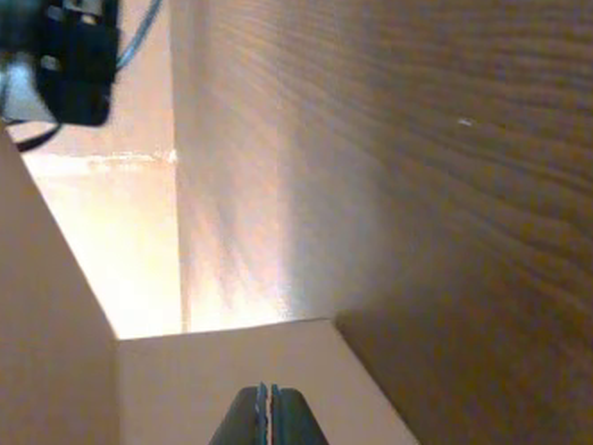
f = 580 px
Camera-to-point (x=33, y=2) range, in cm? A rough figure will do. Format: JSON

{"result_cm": 24}

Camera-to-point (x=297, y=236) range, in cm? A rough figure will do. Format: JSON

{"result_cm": 32}

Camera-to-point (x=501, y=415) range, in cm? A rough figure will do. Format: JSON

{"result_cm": 16}

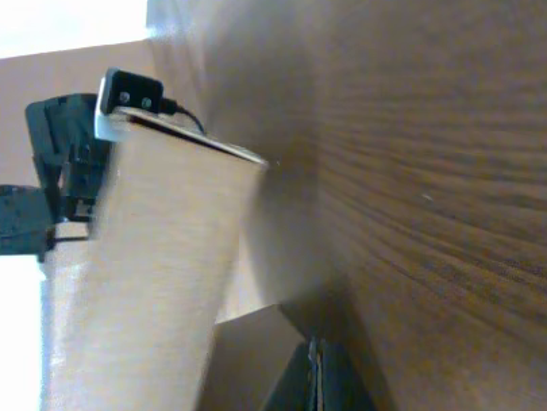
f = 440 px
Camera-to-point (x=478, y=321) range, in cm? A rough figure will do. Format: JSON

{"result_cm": 10}

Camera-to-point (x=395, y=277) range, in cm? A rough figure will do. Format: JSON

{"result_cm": 14}

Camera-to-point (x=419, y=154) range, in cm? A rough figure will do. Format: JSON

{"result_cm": 11}

